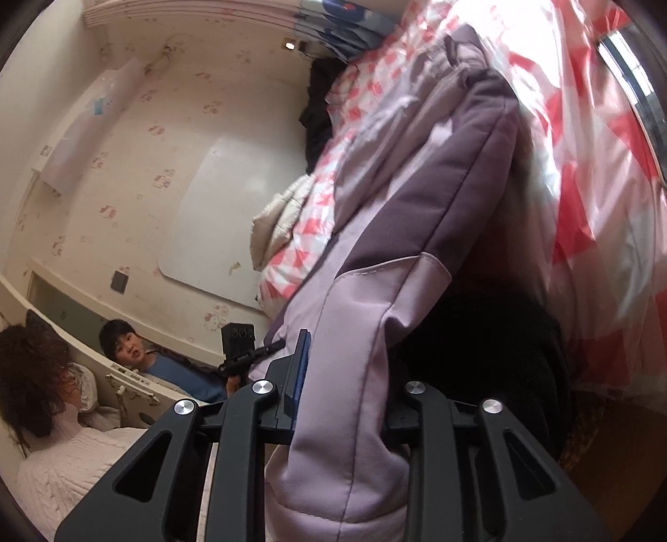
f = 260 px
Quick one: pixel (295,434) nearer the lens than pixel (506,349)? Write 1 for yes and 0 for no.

1

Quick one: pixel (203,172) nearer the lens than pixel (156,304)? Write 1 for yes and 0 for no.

0

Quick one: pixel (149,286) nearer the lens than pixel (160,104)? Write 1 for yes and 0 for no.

1

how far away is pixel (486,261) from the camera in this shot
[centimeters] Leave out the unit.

16.3

